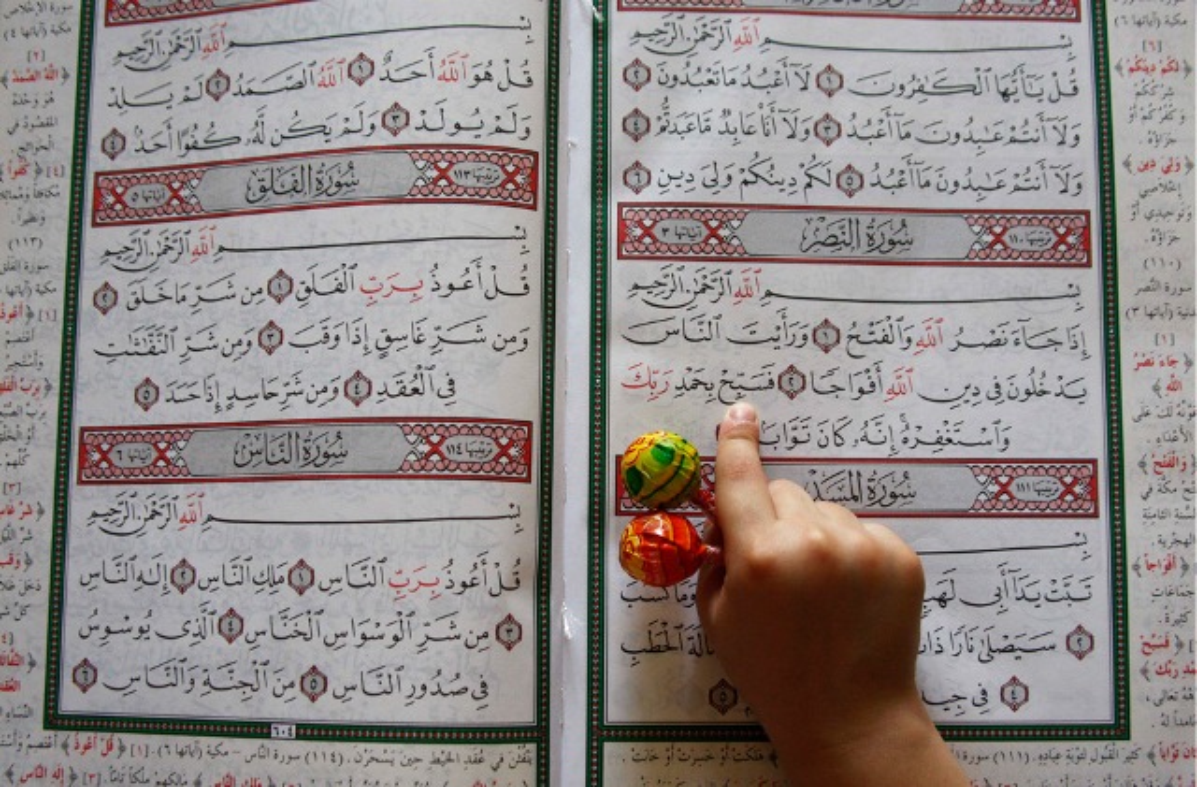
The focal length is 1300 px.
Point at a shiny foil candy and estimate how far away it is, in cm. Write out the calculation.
Pixel: (661, 548)
Opposite edges: (620, 546), (707, 550)
Apparent size = √((707 − 620)² + (550 − 546)²) = 87 px
True size ≈ 2.6 cm
Distance = focal length × true size ÷ apparent size = 1300 × 2.6 ÷ 87 = 38.9 cm
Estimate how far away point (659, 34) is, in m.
0.43
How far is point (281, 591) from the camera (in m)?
0.42
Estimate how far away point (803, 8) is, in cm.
43.5
